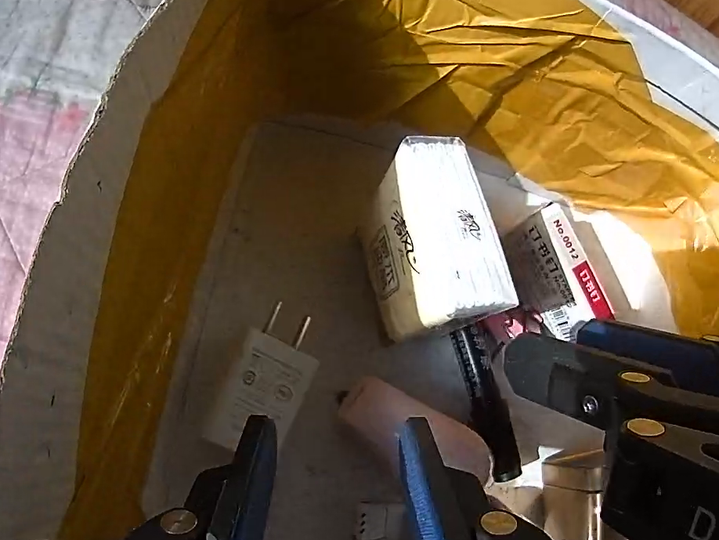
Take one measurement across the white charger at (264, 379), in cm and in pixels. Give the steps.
Actual size ≈ 3.1 cm
Opposite edges: (231, 364), (303, 398)
Apparent size = √((303 - 231)² + (398 - 364)²) = 80 px
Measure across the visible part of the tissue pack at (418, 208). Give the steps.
Actual size ≈ 5.6 cm
Opposite edges: (399, 145), (455, 326)
Apparent size = √((455 - 399)² + (326 - 145)²) = 189 px
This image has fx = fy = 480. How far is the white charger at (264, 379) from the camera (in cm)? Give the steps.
Distance = focal length × actual size / apparent size = 480 × 3.1 / 80 = 18.6 cm
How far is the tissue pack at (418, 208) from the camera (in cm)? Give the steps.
Distance = focal length × actual size / apparent size = 480 × 5.6 / 189 = 14.2 cm
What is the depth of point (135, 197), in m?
0.10
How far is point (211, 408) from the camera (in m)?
0.18
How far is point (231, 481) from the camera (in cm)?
8.8
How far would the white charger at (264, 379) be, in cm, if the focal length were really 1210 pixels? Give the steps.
Distance = focal length × actual size / apparent size = 1210 × 3.1 / 80 = 46.9 cm
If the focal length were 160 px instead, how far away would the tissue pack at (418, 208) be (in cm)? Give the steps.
Distance = focal length × actual size / apparent size = 160 × 5.6 / 189 = 4.7 cm
